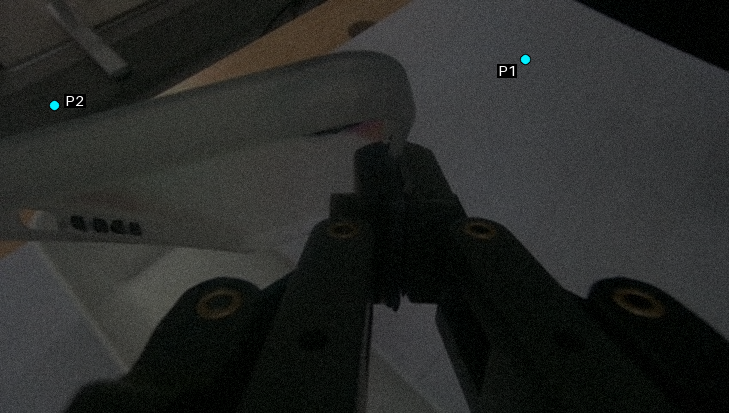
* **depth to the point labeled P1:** 1.5 feet
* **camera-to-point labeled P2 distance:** 4.0 feet
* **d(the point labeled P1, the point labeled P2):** 4.7 feet
